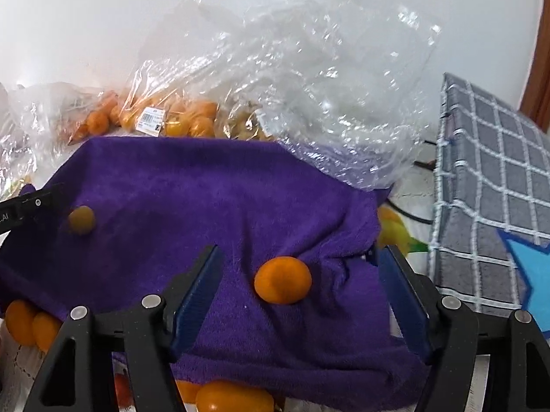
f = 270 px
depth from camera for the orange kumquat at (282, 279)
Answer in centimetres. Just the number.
15.4

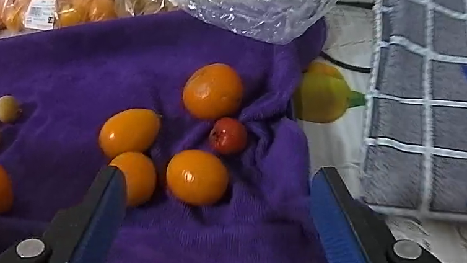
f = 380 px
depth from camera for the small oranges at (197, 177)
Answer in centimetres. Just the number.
20.6

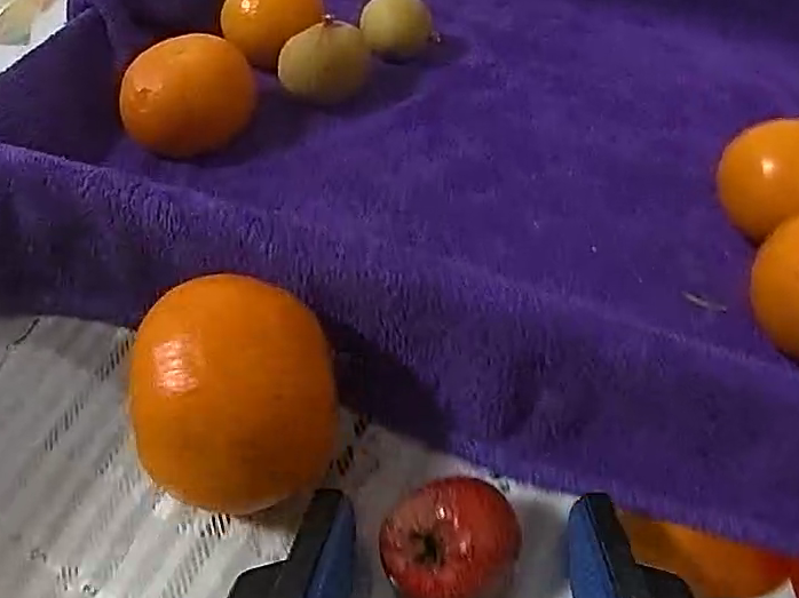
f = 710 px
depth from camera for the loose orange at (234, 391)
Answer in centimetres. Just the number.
10.4

